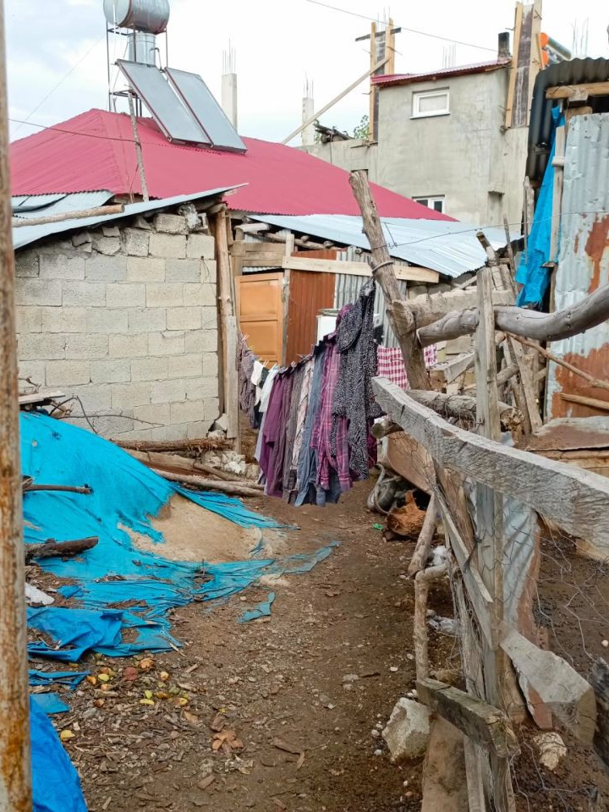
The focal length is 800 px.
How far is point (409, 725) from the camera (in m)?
3.69
